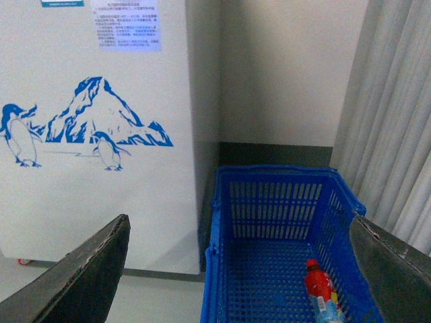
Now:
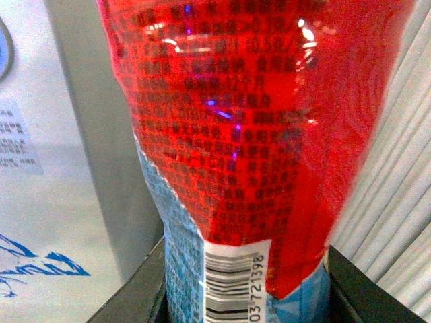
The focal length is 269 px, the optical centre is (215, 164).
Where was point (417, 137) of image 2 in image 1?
out of view
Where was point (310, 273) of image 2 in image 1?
moved
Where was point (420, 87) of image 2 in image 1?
out of view
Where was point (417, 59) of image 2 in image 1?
out of view
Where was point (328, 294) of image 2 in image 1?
on the gripper
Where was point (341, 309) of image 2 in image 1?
on the gripper
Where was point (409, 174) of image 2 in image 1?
out of view
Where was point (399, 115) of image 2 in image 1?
out of view
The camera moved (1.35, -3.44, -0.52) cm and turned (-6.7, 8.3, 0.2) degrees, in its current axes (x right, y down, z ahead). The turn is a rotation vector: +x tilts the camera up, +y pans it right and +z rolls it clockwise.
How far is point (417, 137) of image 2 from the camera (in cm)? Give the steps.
Same point in image 1: out of view, so can't triangulate
Depth ≈ 42.1 cm
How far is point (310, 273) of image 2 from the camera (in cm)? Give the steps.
Same point in image 1: it moved, so can't triangulate
Depth ≈ 6.5 cm
